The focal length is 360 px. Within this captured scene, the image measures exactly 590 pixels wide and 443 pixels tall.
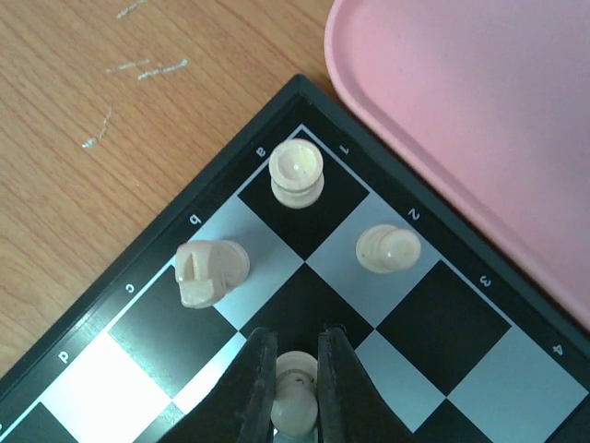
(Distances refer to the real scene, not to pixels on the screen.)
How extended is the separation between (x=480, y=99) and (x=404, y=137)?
0.034 m

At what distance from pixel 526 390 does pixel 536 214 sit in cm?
6.1

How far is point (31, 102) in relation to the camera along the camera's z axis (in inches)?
5.63

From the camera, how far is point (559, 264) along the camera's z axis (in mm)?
130

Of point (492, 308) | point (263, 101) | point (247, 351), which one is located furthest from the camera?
point (263, 101)

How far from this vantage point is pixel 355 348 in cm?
11.7

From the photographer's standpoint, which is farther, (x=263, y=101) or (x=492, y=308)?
(x=263, y=101)

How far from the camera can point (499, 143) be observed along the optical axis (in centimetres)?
13.4

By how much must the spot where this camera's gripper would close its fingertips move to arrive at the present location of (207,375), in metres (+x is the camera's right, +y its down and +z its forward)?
(-0.030, 0.017, 0.023)

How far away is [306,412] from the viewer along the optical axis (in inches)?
3.18

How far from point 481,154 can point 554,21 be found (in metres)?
0.058

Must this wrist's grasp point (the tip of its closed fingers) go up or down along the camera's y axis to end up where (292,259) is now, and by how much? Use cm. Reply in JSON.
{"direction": "up", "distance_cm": 2.1}

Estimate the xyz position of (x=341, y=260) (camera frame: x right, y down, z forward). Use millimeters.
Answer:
(15, 13, 119)

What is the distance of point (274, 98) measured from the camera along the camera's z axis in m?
0.124

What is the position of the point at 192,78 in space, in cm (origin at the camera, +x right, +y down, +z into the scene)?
(-4.1, -5.6, 14.1)

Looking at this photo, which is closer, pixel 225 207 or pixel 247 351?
pixel 247 351

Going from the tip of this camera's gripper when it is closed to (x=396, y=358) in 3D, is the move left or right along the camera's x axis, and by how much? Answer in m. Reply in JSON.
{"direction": "right", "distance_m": 0.032}

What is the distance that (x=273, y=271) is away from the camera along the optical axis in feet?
0.392

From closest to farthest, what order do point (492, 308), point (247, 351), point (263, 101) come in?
point (247, 351)
point (492, 308)
point (263, 101)

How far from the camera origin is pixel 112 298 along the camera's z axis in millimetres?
121

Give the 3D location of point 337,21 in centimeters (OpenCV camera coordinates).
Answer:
(1.5, -7.0, 12.7)

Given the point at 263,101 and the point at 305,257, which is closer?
the point at 305,257

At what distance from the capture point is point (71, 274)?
139mm

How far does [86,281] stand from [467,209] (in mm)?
143

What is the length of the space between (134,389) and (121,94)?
0.110 metres

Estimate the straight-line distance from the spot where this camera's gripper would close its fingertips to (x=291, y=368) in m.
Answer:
0.007

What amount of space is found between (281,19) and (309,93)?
0.042m
